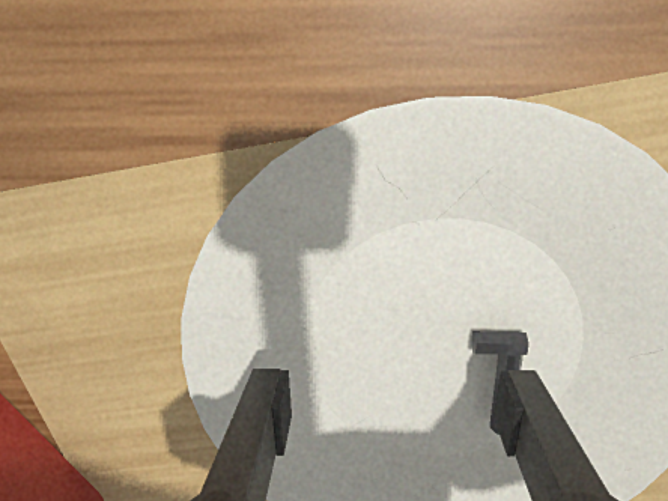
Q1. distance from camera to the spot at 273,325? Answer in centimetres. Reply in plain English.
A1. From the lens, the spot at 273,325 is about 16 cm away.

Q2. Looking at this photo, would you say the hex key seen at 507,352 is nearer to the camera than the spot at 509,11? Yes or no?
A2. No

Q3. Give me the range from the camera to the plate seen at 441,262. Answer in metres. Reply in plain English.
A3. Along the camera's viewing axis, the plate seen at 441,262 is 0.15 m out.

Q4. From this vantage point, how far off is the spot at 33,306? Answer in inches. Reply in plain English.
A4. In this image, the depth of the spot at 33,306 is roughly 7 in.

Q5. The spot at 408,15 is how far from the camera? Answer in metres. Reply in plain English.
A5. The range from the camera to the spot at 408,15 is 0.13 m.

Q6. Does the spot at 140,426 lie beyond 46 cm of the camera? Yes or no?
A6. No

